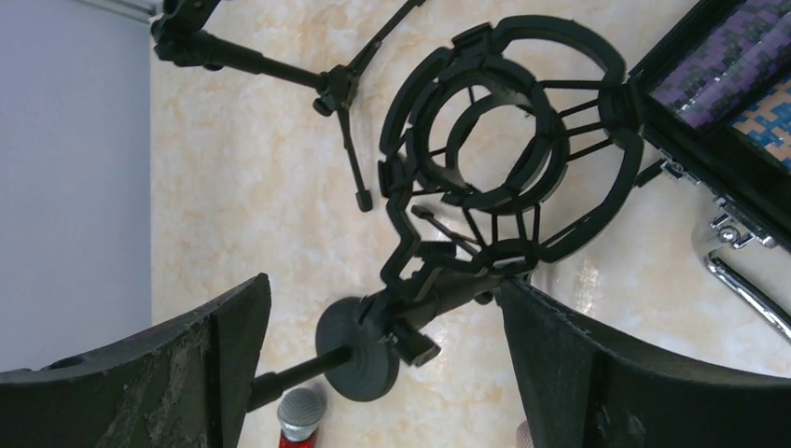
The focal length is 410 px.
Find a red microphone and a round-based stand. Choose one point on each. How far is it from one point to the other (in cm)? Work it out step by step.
Red microphone: pixel (300, 408), depth ≈ 44.4 cm
Round-based stand: pixel (361, 380), depth ≈ 41.4 cm
Gap across the image ≈ 8.2 cm
Depth gap = 44.4 - 41.4 = 3.0 cm
Total distance = √(gap across the image² + depth gap²) = √(8.2² + 3.0²) = 8.7 cm
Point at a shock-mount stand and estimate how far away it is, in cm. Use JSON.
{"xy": [187, 47], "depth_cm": 26.9}
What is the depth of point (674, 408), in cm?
5.7
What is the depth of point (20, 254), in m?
0.634
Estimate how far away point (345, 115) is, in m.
0.402
